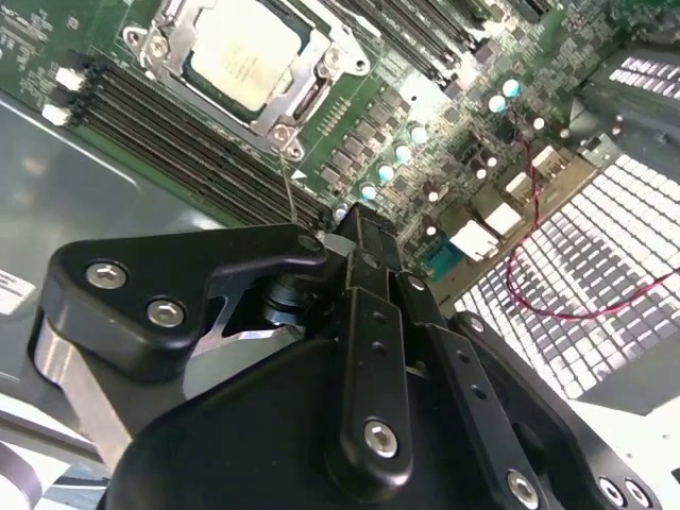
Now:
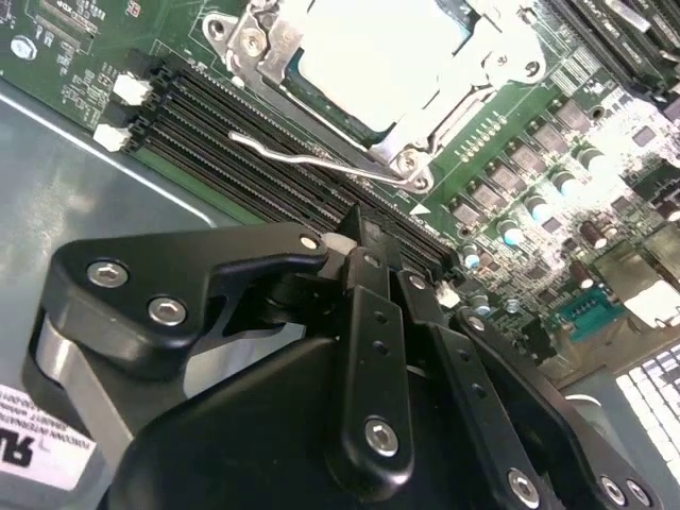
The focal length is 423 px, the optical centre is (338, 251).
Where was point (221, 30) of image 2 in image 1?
[136, 38]
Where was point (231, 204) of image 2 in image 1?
[153, 171]
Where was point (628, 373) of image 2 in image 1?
[461, 298]
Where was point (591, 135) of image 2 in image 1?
[413, 114]
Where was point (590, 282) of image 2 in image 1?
[433, 229]
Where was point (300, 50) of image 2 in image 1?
[191, 52]
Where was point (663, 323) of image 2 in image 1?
[482, 256]
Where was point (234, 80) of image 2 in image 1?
[147, 74]
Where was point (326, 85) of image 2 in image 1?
[213, 78]
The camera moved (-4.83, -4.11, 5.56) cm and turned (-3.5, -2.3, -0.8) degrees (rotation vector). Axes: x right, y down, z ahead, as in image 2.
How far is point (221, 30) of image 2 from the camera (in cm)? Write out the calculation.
In image 1: (136, 38)
Lens distortion: small
With the camera's turn undone = (136, 38) rotated by (3.5, 2.3, 0.8) degrees = (153, 6)
Shift in x = 153 - 221 = -68 px
Pixels from centre = 153 - 338 = -185 px
Depth = (focal length * move right - pixels from centre * move ahead) / shift = (423 * (-4.83) - (-185) * 5.56) / (-68) = (-2043.09 - (-1028.6)) / (-68) = -1014.49 / (-68) = 14.9 cm
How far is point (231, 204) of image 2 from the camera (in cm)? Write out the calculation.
In image 1: (153, 171)
Lens distortion: small
With the camera's turn undone = (153, 171) rotated by (3.5, 2.3, 0.8) degrees = (172, 143)
Shift in y = 143 - 204 = -61 px
Pixels from centre = 143 - 251 = -108 px
Depth = (focal length * move down - pixels from centre * move ahead) / shift = (423 * (-4.11) - (-108) * 5.56) / (-61) = (-1738.53 - (-600.48)) / (-61) = -1138.05 / (-61) = 18.7 cm
